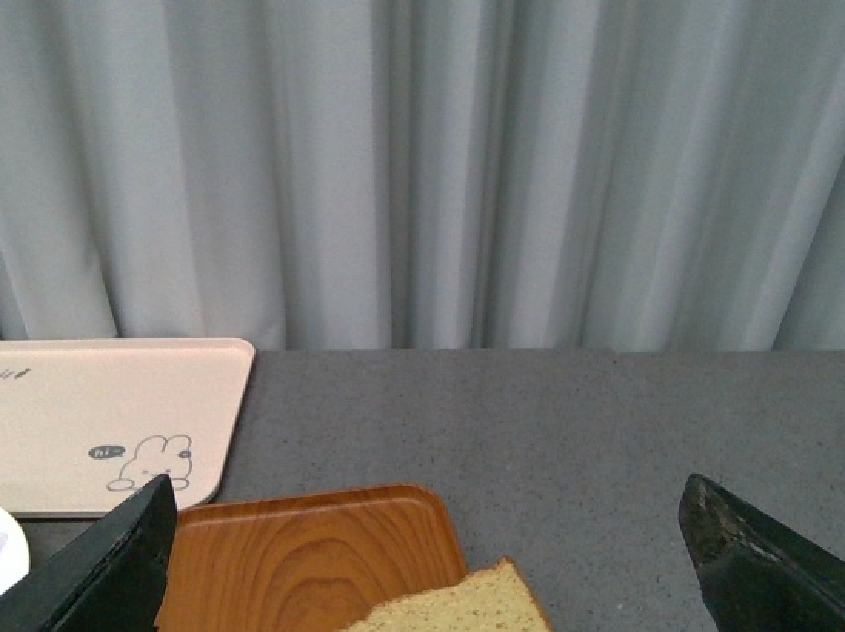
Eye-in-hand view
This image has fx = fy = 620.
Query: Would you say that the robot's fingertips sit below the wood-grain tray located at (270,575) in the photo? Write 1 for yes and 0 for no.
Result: 0
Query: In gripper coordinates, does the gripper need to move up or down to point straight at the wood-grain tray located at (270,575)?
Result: down
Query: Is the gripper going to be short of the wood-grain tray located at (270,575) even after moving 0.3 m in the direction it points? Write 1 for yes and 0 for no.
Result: 0
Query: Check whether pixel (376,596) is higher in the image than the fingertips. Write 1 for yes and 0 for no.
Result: 0
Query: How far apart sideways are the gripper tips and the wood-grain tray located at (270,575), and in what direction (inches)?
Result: 3.0 in left
